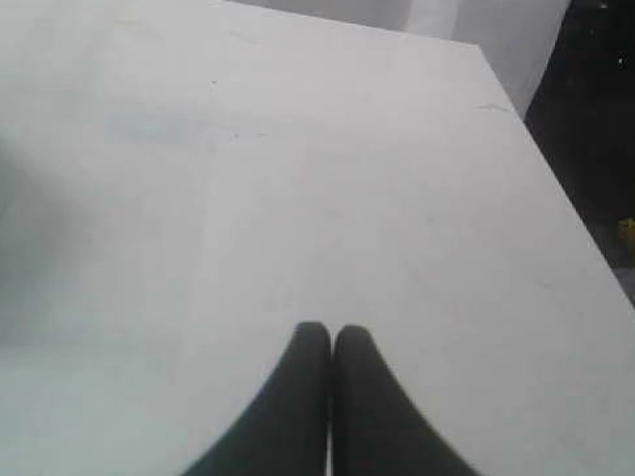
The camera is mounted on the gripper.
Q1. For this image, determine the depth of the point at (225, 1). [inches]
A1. about 23.9 in

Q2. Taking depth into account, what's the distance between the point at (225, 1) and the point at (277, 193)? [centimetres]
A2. about 30.0 cm

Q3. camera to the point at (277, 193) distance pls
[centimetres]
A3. about 39.1 cm

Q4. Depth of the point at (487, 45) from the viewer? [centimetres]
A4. about 67.1 cm

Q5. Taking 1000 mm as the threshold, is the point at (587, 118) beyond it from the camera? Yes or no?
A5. yes

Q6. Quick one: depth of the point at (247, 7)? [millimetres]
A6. about 605 mm

